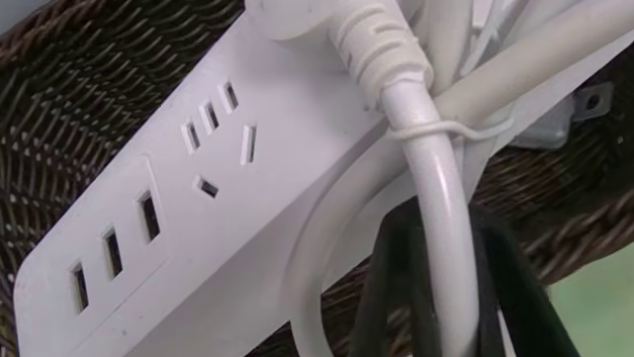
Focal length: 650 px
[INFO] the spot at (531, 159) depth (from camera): 12.3 inches
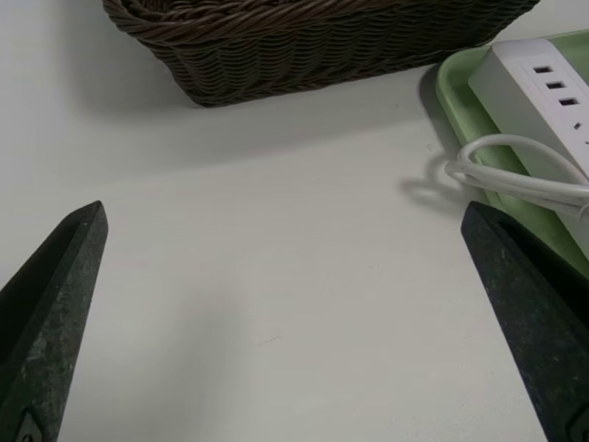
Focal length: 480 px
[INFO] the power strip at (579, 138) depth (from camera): 11.2 inches
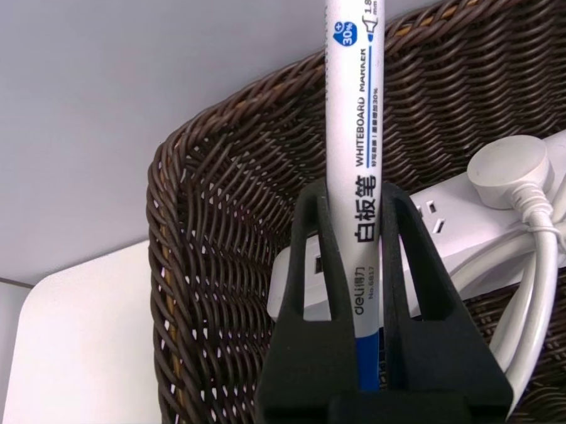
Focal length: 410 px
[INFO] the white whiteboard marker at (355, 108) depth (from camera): 4.1 inches
